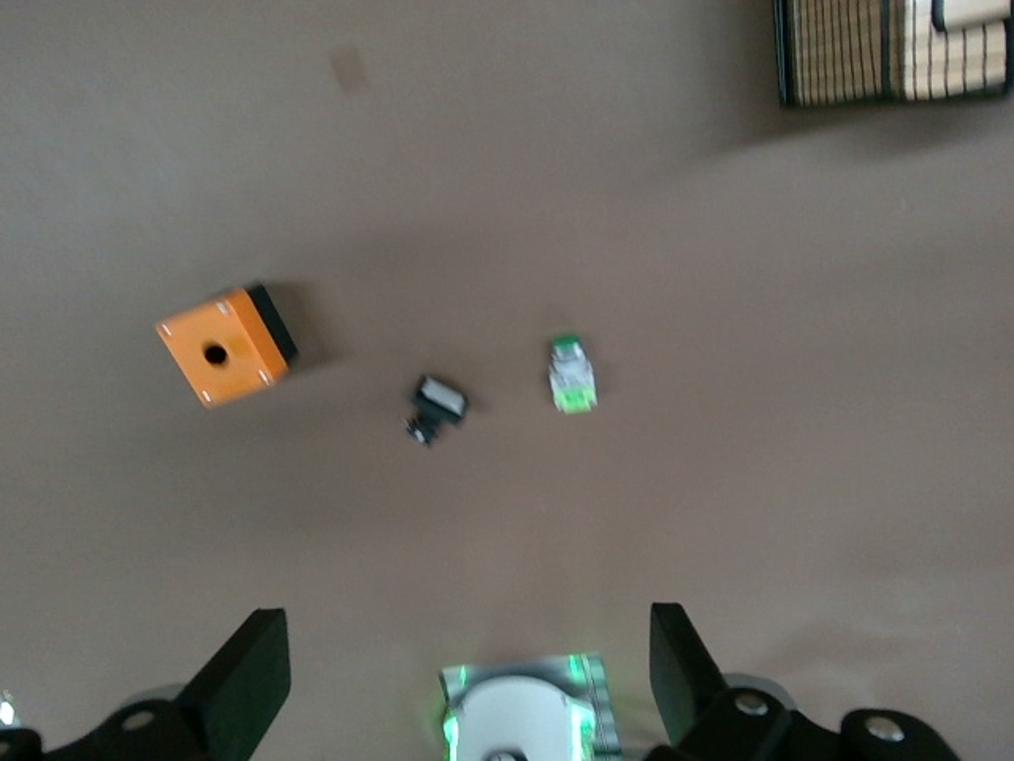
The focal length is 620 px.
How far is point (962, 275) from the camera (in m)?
0.516
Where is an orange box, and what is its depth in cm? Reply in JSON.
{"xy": [230, 344], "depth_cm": 50.5}
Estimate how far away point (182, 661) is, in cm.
74.6
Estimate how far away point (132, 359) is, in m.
0.584
